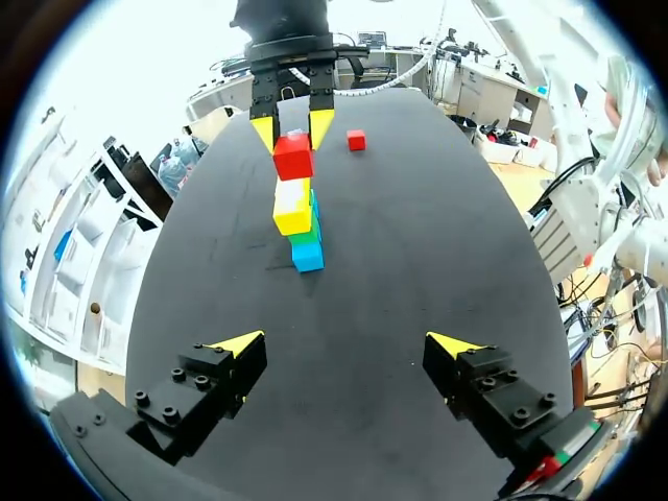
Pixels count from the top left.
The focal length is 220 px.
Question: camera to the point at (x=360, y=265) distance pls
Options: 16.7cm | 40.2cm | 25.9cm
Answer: 25.9cm

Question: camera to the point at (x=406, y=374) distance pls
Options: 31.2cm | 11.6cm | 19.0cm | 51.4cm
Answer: 19.0cm

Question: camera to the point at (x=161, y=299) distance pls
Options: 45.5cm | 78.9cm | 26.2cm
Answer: 26.2cm

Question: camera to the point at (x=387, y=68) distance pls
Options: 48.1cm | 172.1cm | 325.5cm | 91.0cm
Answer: 172.1cm

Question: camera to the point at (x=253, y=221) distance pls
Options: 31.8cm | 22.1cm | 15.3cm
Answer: 31.8cm

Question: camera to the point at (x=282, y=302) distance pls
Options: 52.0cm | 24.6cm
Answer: 24.6cm

